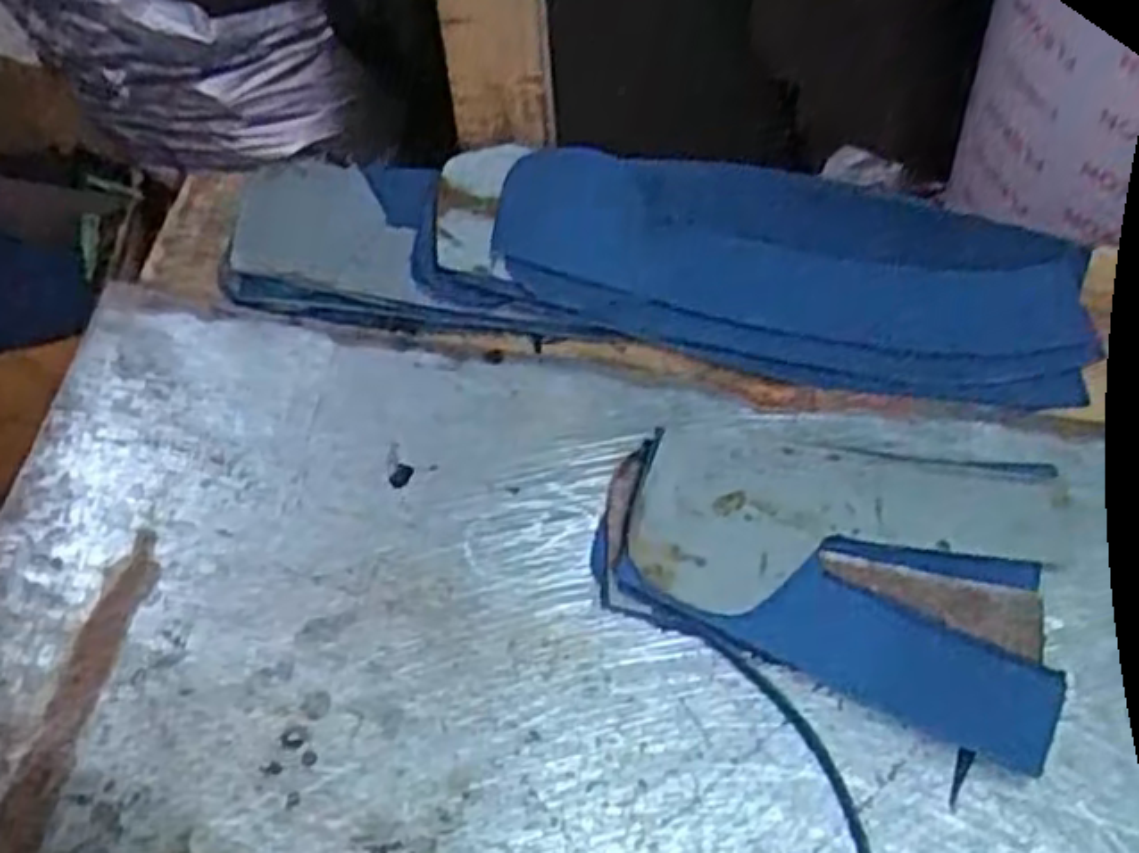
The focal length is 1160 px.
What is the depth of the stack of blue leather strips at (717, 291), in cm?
43.0
